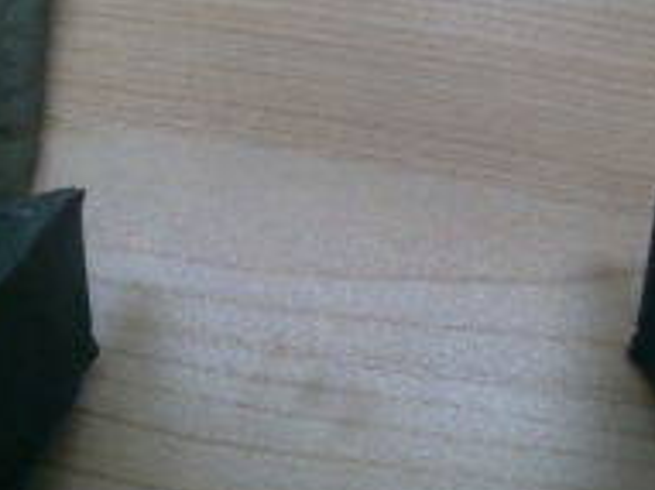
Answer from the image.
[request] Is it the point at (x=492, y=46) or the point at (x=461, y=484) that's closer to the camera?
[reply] the point at (x=461, y=484)
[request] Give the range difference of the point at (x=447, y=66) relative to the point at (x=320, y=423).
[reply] approx. 0.020 metres
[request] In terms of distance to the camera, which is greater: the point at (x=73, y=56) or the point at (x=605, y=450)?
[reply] the point at (x=73, y=56)
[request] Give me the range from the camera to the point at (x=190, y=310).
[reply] approx. 0.109 metres
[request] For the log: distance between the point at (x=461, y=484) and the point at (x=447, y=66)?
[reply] approx. 0.065 metres
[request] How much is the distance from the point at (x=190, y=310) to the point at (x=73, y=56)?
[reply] approx. 0.052 metres
